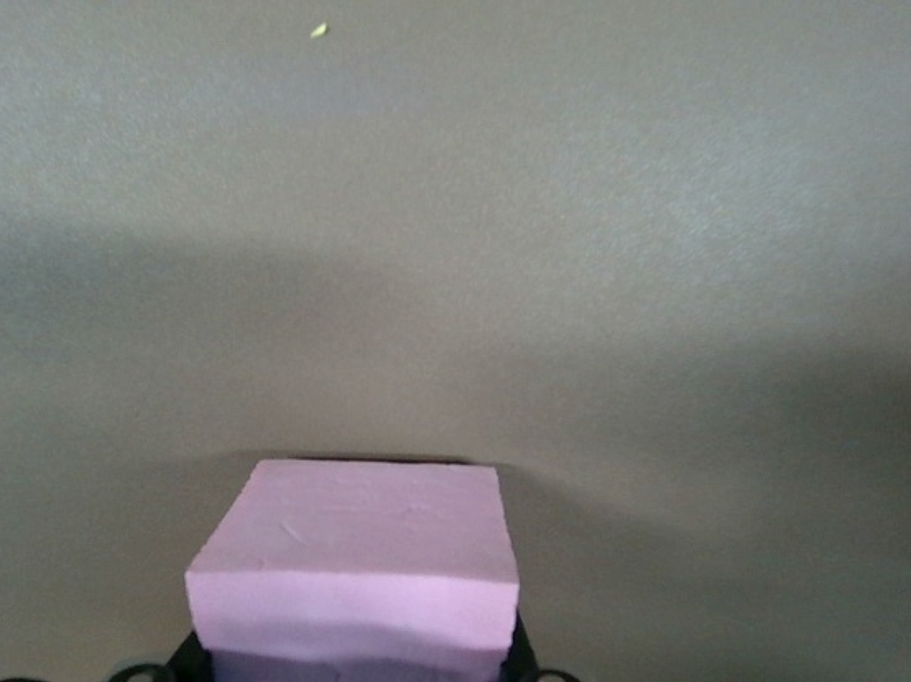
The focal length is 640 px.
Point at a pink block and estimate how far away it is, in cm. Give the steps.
Location: (352, 587)
Opposite edges: (194, 624), (513, 624)
Size in pixels = 513 − 194 = 319 px
Physical size ≈ 6.2 cm
Depth = focal length × physical size / size in pixels = 640 × 6.2 / 319 = 12.4 cm
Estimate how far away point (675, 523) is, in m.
0.187
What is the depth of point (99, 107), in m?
0.164
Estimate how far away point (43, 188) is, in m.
0.168
